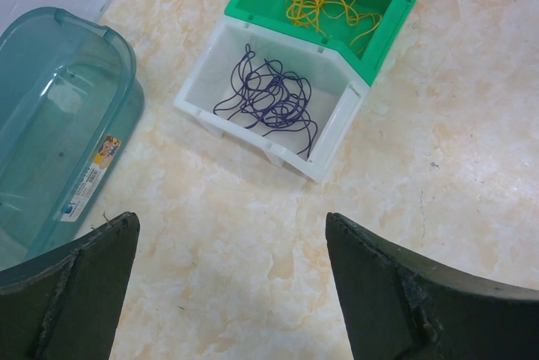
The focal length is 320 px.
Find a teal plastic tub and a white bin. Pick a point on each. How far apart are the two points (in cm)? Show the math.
Teal plastic tub: at (41, 127), depth ≈ 52.0 cm
White bin: at (338, 86), depth ≈ 36.3 cm
Gap across the image ≈ 42.9 cm
Depth gap = 52.0 − 36.3 = 15.7 cm
Straight-line distance = √(gap across the image² + depth gap²) = √(42.9² + 15.7²) = 45.7 cm
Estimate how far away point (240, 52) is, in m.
0.403
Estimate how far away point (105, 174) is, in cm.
46.6
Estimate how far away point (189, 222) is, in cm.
41.7
